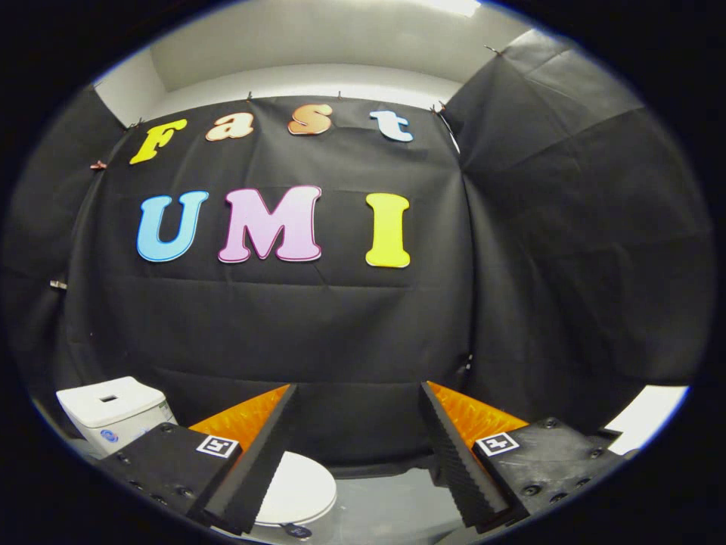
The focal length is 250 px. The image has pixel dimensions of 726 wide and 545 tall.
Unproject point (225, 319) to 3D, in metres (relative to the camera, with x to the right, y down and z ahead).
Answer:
(-0.457, 0.176, 0.722)

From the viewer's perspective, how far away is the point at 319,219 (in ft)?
2.789

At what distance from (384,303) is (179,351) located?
767mm

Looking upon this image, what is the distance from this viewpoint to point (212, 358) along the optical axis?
67.9 cm

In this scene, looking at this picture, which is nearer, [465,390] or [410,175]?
[465,390]

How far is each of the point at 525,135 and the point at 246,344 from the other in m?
1.261

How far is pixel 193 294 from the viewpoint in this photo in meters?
0.721

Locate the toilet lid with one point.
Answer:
[299,488]

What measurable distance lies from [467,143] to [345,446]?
1530 mm

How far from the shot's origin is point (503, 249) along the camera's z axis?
81.0cm

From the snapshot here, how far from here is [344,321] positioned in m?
0.781

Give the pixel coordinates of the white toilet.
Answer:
(121, 424)

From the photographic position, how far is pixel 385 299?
0.819 meters

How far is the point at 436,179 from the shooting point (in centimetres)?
97.2

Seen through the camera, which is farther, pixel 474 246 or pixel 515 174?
pixel 474 246

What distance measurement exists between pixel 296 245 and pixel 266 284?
7.03 inches

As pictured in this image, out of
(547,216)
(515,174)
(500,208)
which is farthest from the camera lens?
(500,208)

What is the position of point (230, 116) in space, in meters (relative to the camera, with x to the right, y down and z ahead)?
(-0.713, -0.981, 0.930)

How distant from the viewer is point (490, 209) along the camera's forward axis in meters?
0.867
